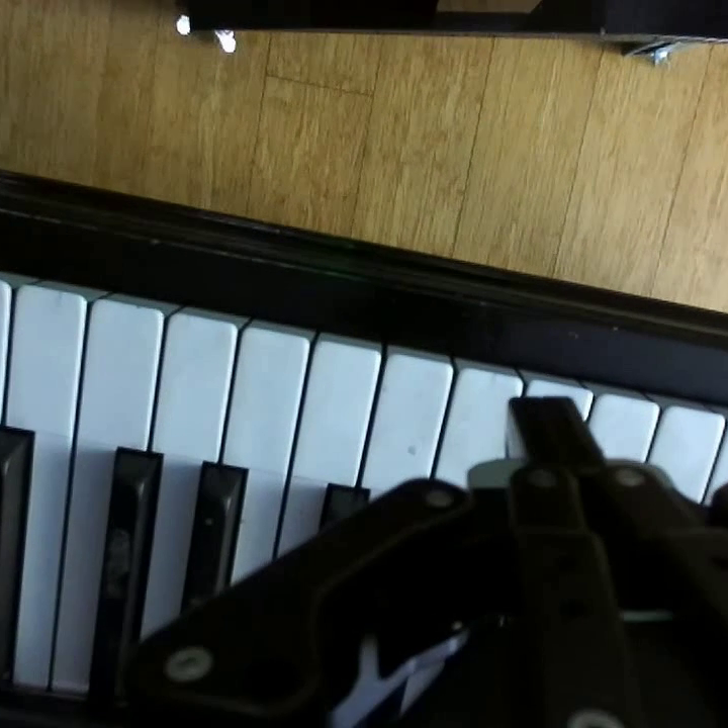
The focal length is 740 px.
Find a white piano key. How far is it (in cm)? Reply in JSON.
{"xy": [332, 421], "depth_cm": 24.6}
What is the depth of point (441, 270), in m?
0.282
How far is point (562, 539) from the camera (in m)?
0.102
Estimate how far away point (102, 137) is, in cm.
91.5
